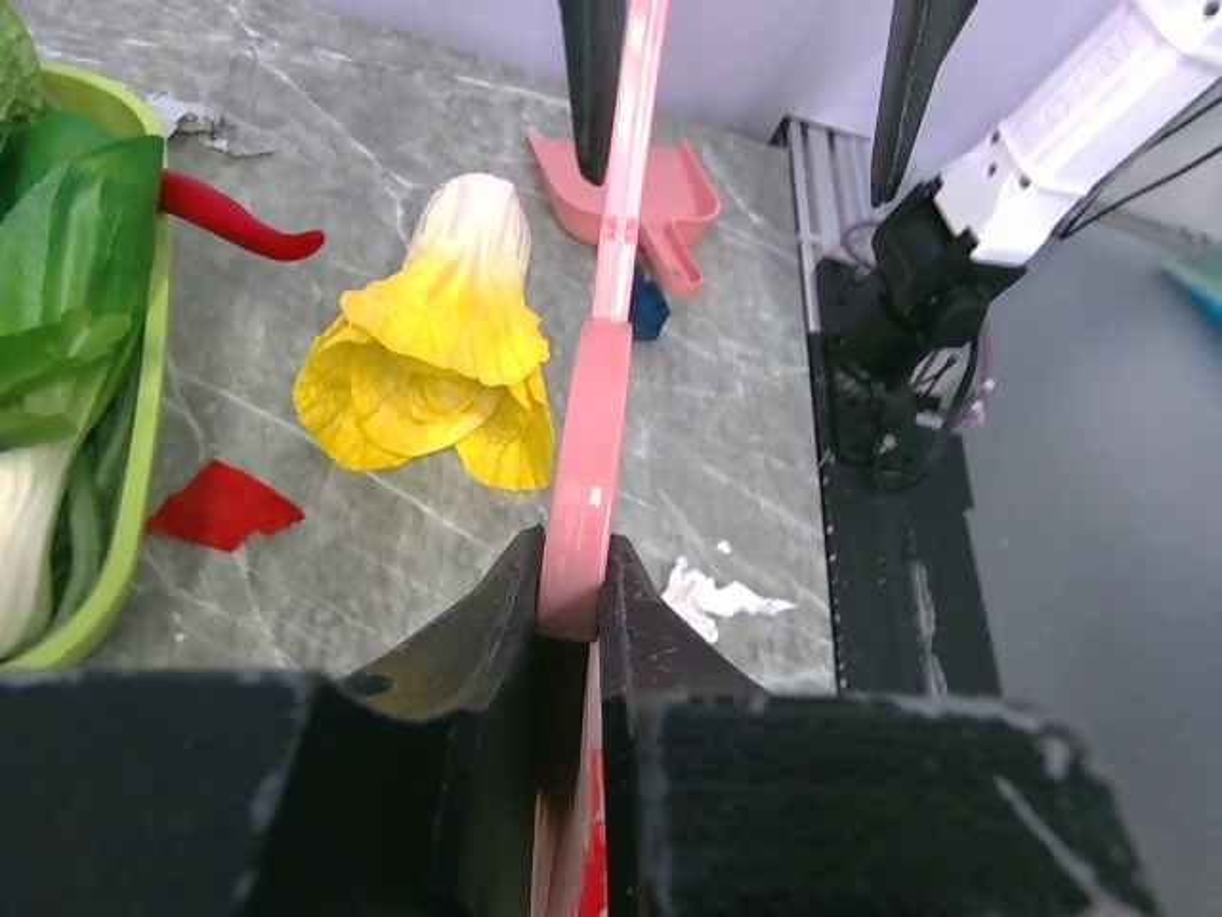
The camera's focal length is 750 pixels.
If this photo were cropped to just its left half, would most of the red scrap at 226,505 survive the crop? yes
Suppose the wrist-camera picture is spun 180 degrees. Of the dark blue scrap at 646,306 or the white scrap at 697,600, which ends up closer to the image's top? the white scrap
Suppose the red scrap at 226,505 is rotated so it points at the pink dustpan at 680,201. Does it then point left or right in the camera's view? right
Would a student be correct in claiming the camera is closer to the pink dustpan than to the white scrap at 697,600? no
